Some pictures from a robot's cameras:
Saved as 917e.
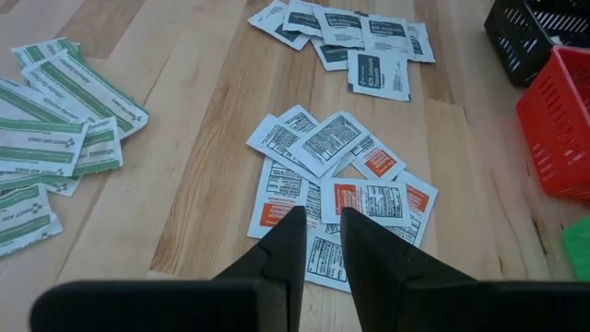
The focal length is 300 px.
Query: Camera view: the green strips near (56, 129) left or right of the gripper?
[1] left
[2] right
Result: [1]
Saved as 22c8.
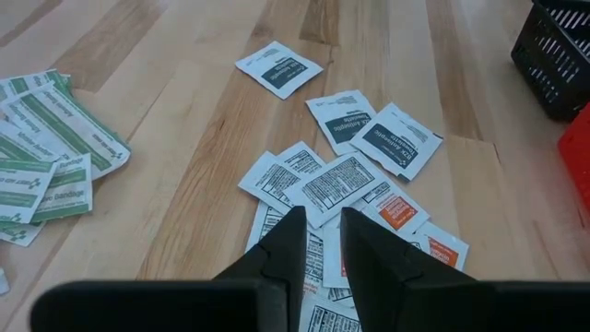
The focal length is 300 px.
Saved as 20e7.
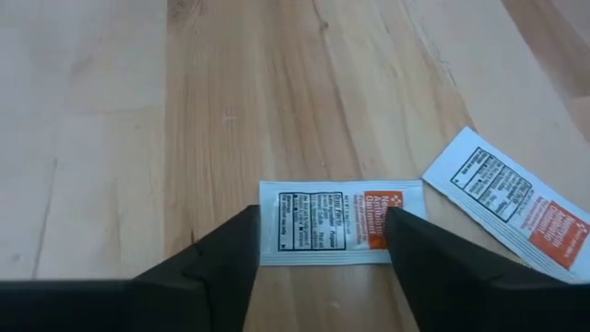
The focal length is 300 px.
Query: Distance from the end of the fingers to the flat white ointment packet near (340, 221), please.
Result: 0.8cm
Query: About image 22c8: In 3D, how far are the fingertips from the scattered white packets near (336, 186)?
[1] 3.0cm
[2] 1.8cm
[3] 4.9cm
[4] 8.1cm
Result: [4]
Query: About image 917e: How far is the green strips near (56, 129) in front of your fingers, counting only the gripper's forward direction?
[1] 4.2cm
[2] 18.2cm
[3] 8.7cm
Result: [3]
